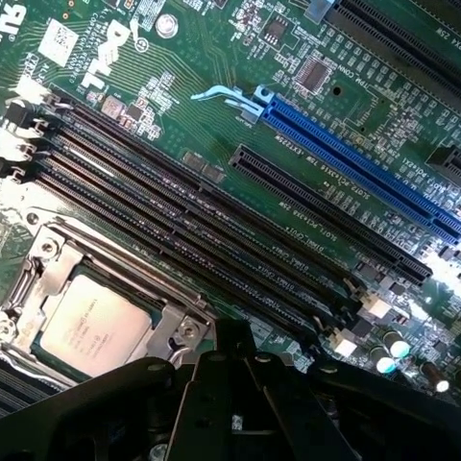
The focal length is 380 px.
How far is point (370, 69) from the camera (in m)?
0.136
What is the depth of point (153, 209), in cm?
15.1
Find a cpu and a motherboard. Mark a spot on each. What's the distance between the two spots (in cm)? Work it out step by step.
Cpu: pixel (95, 326), depth: about 16.3 cm
Motherboard: pixel (182, 106), depth: about 14.4 cm
Offset in the image plane: about 9.6 cm
Depth offset = 16.3 - 14.4 = 1.9 cm
Straight-line distance = sqrt(offset in the image plane^2 + depth offset^2) = sqrt(9.6^2 + 1.9^2) = 9.8 cm
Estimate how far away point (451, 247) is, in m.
0.152
